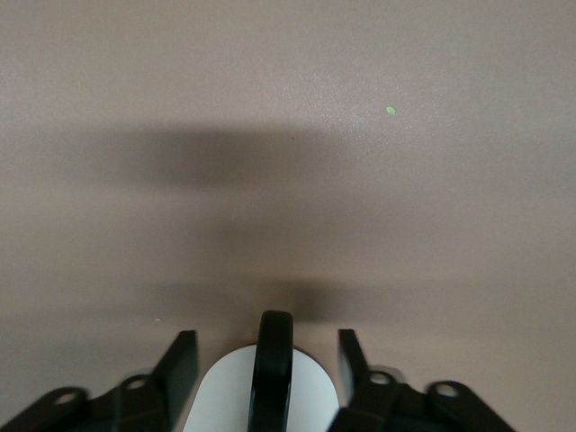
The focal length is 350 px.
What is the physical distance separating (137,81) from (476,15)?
0.17 m

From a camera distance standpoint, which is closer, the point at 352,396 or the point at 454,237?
the point at 352,396

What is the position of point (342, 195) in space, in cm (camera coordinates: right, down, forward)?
(2.9, -1.2, 19.2)

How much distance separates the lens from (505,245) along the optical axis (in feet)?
0.65

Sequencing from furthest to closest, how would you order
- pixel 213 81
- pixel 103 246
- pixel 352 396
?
pixel 103 246 → pixel 213 81 → pixel 352 396

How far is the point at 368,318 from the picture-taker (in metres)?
0.21

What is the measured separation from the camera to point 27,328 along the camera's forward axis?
8.39 inches

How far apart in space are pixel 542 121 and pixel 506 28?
5.2 centimetres

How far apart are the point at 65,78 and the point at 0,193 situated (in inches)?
2.98

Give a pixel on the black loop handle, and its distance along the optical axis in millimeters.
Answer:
(273, 368), 152 millimeters

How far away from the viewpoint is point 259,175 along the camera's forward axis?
0.624ft

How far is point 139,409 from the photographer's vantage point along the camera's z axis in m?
0.10

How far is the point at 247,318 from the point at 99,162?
0.400 ft

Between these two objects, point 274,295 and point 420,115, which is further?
point 274,295

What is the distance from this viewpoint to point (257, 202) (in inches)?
7.62

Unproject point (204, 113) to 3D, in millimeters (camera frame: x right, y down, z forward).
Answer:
(-45, -55, 183)

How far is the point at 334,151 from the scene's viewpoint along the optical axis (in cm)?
18.7

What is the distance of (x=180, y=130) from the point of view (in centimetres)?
18.5
